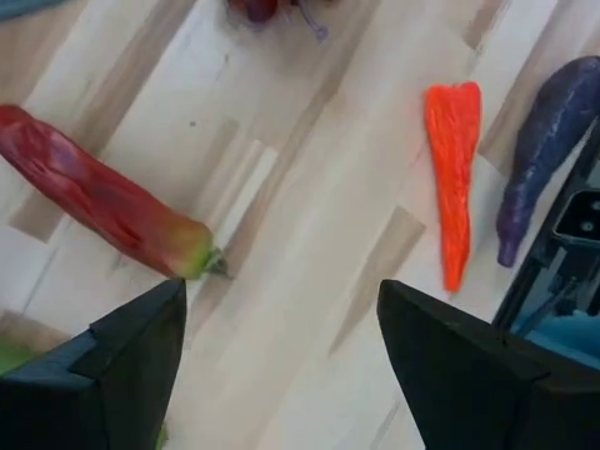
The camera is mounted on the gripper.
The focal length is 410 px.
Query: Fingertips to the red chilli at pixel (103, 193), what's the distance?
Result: 123mm
